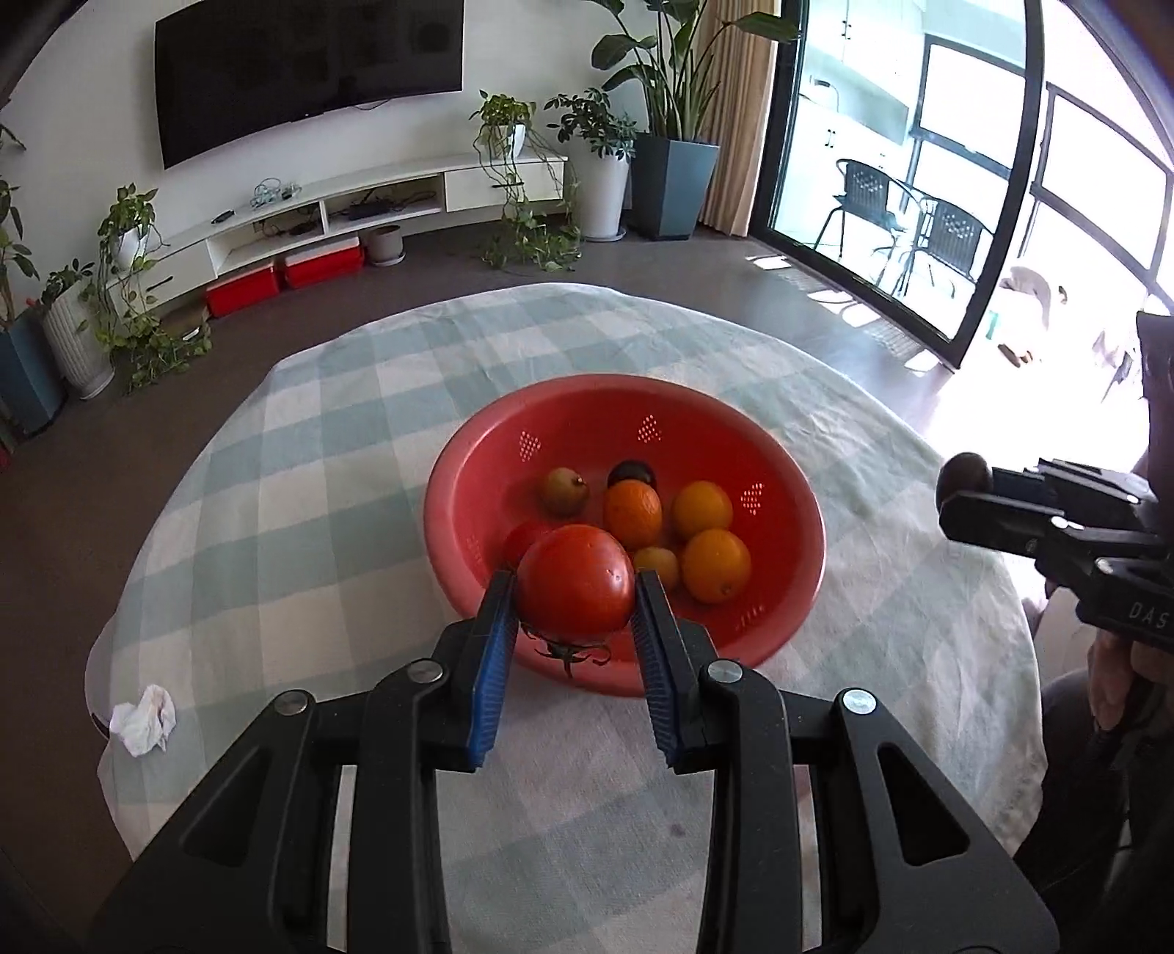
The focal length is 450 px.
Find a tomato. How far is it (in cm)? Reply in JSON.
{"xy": [577, 581], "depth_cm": 10.3}
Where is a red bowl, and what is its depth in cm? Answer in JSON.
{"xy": [585, 422], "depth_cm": 28.2}
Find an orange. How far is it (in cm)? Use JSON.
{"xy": [715, 564], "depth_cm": 21.4}
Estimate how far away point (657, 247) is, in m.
1.983
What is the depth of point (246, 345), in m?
1.313
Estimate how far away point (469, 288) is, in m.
1.569
